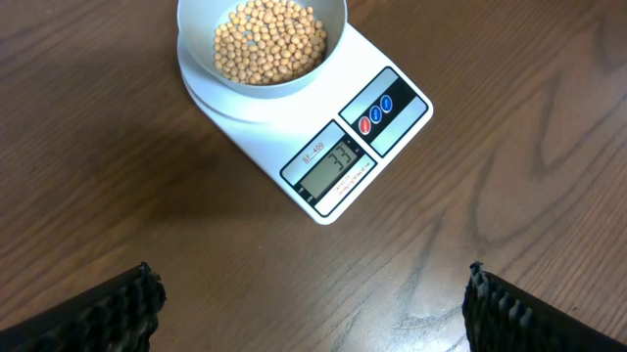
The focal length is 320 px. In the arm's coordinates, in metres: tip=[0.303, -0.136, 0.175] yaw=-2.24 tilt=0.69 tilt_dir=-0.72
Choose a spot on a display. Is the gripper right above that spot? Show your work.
Display: at (334, 163)
Where the gripper would land: (306, 263)
Gap right in the image ≈ 0.022 m
Gap up in the image ≈ 0.083 m
Image right, in the arm's axes = (cos(yaw), sin(yaw)) = (cos(-2.24), sin(-2.24)) = (-0.620, -0.784)
Image up, in the arm's axes = (-sin(yaw), cos(yaw)) = (0.784, -0.620)
Move = gap right · image right + gap up · image up = 0.022 · (-0.620, -0.784) + 0.083 · (0.784, -0.620) = (0.051, -0.069) m
Goal = tip + move = (0.303, -0.136) + (0.051, -0.069) = (0.354, -0.205) m
Length of the move = √(0.051² + (-0.069)²) = 0.086 m
Lined up (within 0.02 m)? 0.086 ≥ 0.02, so no
